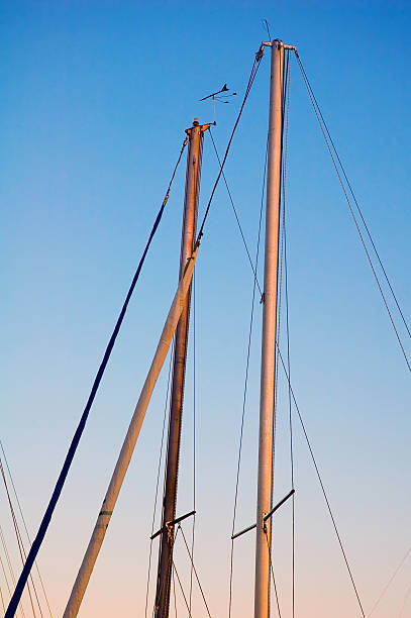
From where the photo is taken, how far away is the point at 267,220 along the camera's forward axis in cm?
2248

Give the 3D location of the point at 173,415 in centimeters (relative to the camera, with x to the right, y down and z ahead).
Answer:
(-90, 298, 2711)

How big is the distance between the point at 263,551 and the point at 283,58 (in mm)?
11933

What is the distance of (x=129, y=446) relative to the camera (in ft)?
60.3

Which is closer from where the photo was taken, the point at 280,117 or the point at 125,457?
the point at 125,457

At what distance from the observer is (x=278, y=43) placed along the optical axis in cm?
2392

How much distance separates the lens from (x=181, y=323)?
1113 inches

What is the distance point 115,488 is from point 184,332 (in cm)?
1065

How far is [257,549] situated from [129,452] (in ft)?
11.8

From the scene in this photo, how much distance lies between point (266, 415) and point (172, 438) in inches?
262

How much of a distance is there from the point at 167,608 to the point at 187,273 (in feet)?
30.2

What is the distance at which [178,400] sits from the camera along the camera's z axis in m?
27.3

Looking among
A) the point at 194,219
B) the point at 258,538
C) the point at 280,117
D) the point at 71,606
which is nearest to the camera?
the point at 71,606

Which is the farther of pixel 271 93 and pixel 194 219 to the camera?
pixel 194 219

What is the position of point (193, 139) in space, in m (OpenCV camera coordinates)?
(-0.38, -5.27, 30.22)

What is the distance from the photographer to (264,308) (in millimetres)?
21672

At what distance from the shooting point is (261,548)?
19.6m

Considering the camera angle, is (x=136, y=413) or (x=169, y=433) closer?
(x=136, y=413)

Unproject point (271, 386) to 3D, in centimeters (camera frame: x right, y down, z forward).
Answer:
(141, 166, 2083)

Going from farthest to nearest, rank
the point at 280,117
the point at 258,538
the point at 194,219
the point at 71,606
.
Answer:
the point at 194,219 > the point at 280,117 > the point at 258,538 > the point at 71,606

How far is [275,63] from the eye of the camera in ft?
77.9

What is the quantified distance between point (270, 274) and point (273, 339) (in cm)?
154

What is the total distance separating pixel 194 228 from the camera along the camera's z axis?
2892cm
